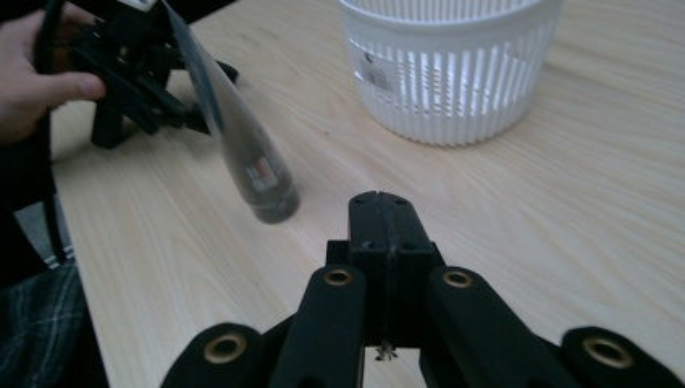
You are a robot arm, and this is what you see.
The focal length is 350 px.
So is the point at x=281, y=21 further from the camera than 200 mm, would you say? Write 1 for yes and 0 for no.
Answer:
1
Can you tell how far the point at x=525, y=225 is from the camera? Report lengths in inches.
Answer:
Approximately 8.6 in.
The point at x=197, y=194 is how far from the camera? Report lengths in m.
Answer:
The depth is 0.291 m.
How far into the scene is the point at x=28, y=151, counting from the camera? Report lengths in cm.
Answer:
Estimated at 35.7 cm.
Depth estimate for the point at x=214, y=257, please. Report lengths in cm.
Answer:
Maybe 24.8 cm.
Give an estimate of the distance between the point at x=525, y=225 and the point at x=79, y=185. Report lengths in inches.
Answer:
Best guess: 15.0 in.
